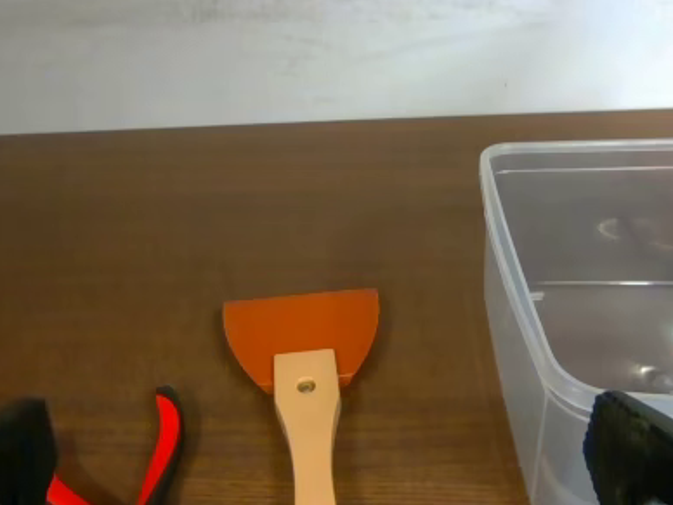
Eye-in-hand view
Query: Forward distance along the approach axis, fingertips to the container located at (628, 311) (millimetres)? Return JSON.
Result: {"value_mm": 216}
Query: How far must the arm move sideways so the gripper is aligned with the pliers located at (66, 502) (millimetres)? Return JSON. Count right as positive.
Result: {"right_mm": -116}
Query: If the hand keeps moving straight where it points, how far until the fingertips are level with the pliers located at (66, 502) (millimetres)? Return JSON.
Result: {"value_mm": 101}
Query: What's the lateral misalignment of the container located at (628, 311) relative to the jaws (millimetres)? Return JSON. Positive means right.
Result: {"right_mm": 187}
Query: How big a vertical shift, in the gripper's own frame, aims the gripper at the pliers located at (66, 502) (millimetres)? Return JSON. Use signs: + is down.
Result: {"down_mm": 152}
